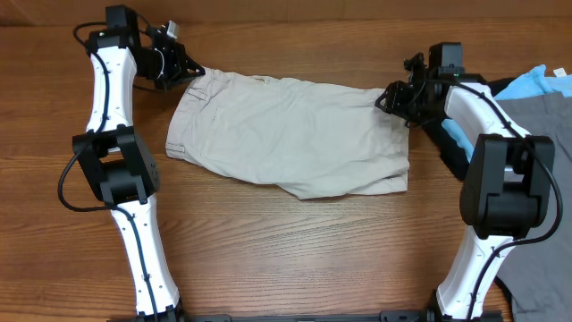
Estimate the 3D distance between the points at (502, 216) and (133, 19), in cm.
73.6
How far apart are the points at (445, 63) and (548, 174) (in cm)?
31.4
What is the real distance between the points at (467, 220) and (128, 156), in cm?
49.5
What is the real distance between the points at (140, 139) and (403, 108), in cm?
53.6
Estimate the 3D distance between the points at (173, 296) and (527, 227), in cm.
55.0
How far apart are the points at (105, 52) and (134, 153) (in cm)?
20.7
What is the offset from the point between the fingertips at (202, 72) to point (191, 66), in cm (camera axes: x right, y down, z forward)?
-1.9, -0.9, -2.3
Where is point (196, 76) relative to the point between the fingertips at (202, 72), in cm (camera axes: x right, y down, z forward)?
-0.8, 1.5, -3.1
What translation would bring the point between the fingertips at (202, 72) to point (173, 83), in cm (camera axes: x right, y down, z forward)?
-4.9, 3.6, -6.2
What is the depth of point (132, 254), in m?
0.656
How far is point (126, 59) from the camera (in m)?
0.687
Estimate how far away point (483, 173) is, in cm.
52.1
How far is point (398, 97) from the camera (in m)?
0.859
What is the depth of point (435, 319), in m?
0.695
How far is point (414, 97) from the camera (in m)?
0.833
